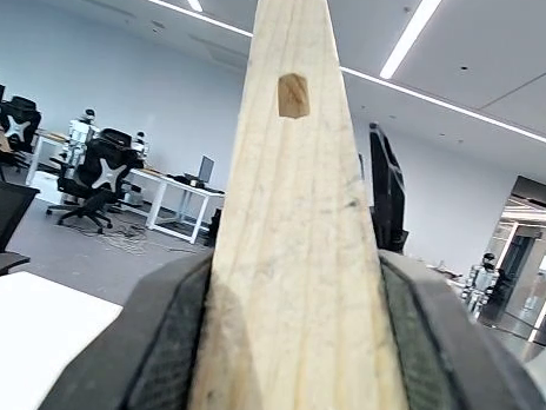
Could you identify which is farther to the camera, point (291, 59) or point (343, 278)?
point (291, 59)

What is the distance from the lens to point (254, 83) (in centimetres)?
13.1

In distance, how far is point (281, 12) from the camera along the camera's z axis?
6.11 inches

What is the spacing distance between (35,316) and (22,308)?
0.105ft

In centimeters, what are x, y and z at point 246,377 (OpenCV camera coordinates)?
(-0.5, 3.5, 7.1)

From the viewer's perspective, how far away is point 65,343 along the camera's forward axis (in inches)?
21.20

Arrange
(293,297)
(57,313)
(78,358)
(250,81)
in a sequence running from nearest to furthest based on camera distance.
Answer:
(78,358) → (293,297) → (250,81) → (57,313)

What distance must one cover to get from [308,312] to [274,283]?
11mm

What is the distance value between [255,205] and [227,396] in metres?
0.049

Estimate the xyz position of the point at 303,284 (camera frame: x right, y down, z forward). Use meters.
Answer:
(0.007, 0.019, 0.083)

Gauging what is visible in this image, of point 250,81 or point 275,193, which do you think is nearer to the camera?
point 275,193

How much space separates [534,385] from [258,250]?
6.0 centimetres

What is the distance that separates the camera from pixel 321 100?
0.123 m

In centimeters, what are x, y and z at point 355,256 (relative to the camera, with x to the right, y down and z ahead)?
(2.0, 1.3, 8.6)

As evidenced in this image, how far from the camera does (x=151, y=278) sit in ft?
0.244

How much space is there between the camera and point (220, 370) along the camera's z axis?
0.072m

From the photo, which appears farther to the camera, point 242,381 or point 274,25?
point 274,25

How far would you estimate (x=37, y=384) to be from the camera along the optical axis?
437 millimetres

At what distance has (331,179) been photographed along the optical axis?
102 mm

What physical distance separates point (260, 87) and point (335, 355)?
0.094m

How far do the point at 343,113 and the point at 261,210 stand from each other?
0.045 m

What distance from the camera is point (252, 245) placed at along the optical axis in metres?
0.091

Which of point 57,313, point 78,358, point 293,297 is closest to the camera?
point 78,358
